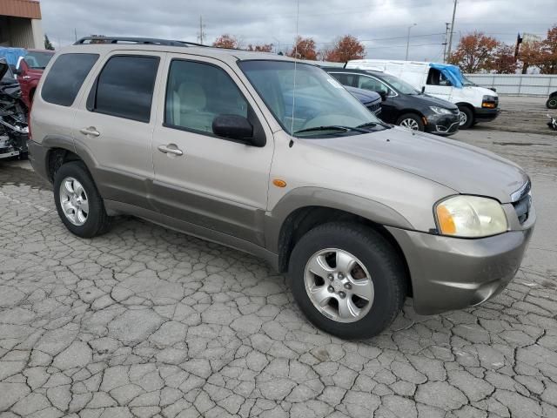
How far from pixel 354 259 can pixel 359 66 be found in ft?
46.3

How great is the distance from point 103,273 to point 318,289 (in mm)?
1943

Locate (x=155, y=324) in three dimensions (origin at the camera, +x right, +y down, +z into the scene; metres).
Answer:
(-0.83, 0.78, 3.16)

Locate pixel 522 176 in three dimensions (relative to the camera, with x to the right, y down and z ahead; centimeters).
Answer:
(170, -23, 324)

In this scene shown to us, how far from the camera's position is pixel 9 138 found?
7562mm

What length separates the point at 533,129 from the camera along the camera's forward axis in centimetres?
1516

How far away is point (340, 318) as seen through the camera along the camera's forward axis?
3.00 m

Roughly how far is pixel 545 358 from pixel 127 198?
3.34 m

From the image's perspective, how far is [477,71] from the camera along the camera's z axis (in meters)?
57.2

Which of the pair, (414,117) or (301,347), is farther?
(414,117)

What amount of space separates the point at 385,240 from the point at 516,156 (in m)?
8.58

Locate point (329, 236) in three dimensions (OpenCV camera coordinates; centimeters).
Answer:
(31, 17, 288)

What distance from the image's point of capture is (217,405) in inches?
95.9

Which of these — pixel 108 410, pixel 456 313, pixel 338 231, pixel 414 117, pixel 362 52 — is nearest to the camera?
pixel 108 410

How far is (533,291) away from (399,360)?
1.67 meters

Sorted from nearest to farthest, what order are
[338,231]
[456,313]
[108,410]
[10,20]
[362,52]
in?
[108,410] < [338,231] < [456,313] < [10,20] < [362,52]

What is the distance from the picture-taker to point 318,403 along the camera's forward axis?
97.3 inches

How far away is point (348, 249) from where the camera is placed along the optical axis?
2.81 metres

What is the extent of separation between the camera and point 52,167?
475 cm

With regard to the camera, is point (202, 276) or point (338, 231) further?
point (202, 276)

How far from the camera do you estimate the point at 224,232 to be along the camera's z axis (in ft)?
11.4

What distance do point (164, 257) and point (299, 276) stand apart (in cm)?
167

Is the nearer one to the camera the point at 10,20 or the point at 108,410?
the point at 108,410
